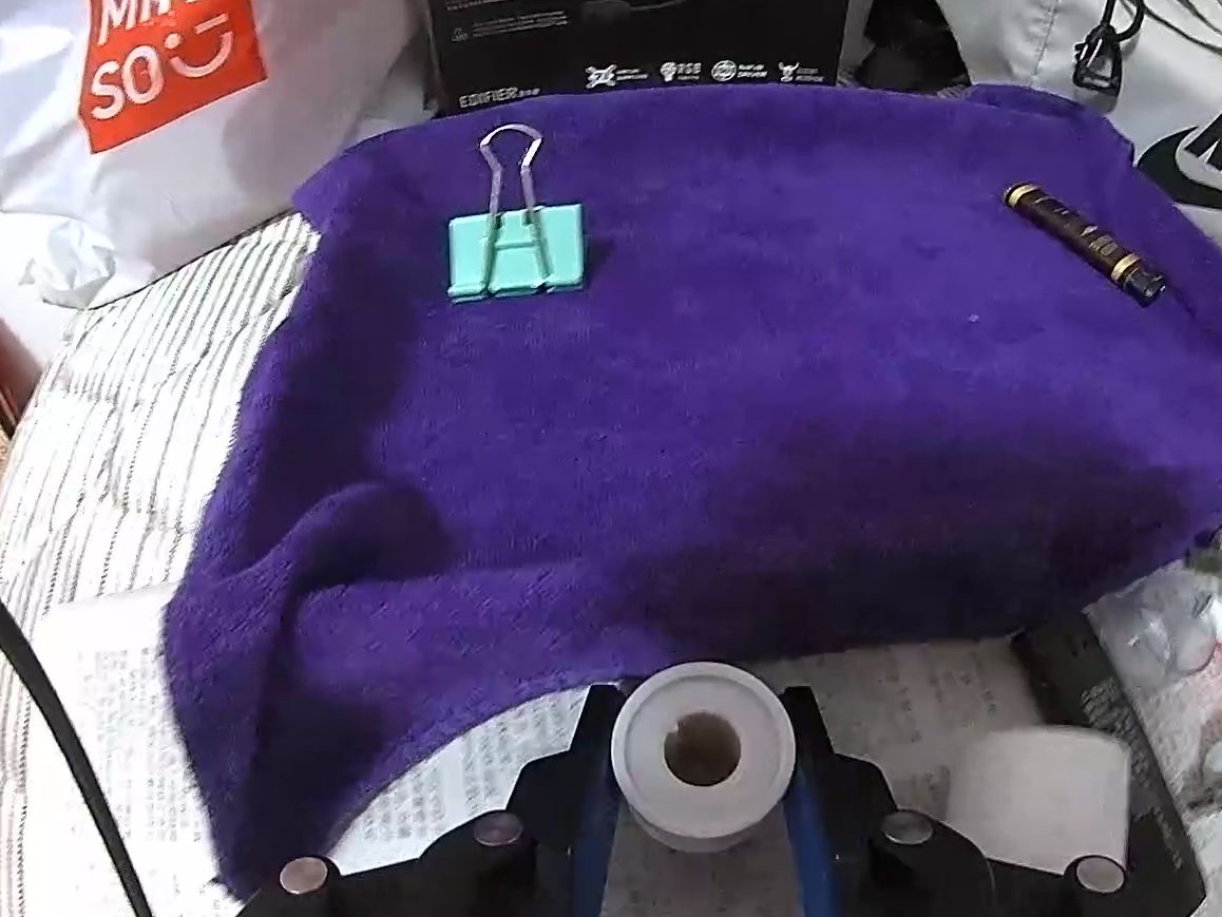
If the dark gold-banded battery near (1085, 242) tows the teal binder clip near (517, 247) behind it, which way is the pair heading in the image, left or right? right
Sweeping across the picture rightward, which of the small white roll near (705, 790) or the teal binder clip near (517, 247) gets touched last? the small white roll
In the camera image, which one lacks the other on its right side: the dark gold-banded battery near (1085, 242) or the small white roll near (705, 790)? the dark gold-banded battery
